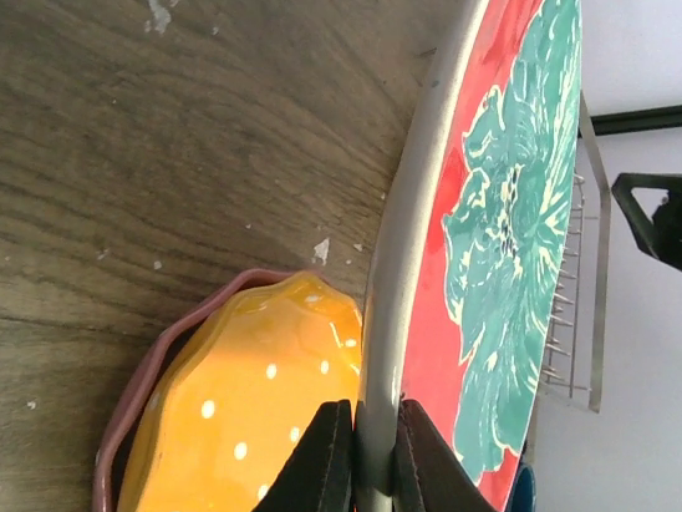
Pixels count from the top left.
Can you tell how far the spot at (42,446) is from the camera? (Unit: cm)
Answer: 19.1 centimeters
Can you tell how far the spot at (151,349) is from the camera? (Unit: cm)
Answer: 21.5 centimeters
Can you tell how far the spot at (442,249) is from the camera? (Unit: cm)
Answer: 13.9 centimeters
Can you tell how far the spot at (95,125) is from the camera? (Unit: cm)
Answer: 20.6 centimeters
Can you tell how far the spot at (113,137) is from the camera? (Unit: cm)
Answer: 21.2 centimeters
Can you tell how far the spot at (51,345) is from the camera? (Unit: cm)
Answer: 19.4 centimeters
